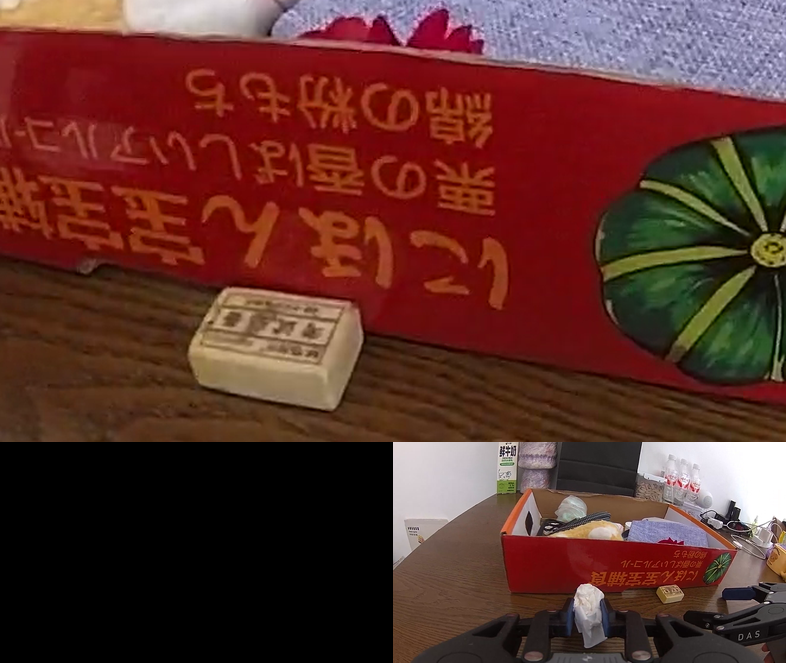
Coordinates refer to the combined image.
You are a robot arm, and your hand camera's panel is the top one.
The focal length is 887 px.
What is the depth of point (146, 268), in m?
0.196
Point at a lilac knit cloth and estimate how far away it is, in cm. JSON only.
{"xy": [616, 22], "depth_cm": 21.9}
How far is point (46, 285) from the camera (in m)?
0.205
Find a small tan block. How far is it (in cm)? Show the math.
Position in the image: (274, 350)
Opposite edges: (192, 335), (359, 359)
Span in the image = √((359 − 192)² + (359 − 335)²) = 169 px
True span ≈ 3.5 cm
Distance from the camera = focal length × true span / span in the image = 887 × 3.5 / 169 = 18.4 cm
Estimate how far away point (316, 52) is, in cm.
14.5
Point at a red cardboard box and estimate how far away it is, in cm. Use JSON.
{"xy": [379, 188], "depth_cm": 16.2}
